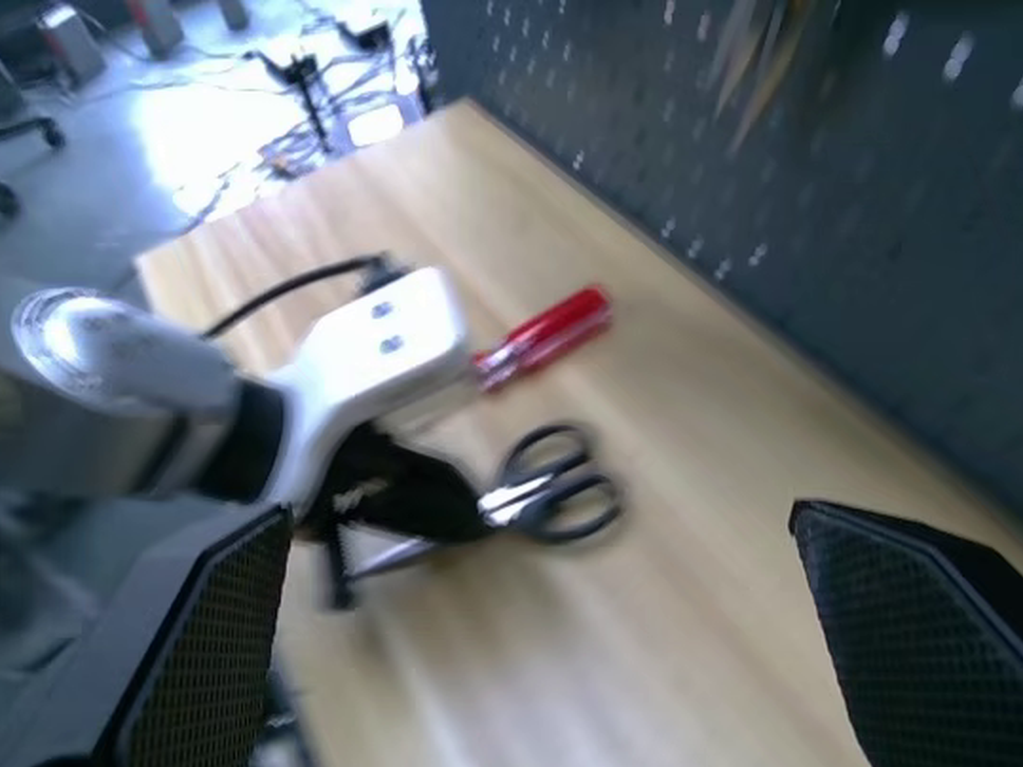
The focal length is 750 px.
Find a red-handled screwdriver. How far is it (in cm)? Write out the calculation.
Position in the image: (579, 318)
Edge pixels: (481, 375), (608, 300)
Size in pixels = √((608 − 481)² + (375 − 300)²) = 147 px
Actual size ≈ 8.3 cm
Depth = focal length × actual size ÷ size in pixels = 750 × 8.3 ÷ 147 = 42.3 cm
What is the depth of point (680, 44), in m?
0.342
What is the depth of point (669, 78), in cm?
36.3
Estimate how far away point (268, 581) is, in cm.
9.3
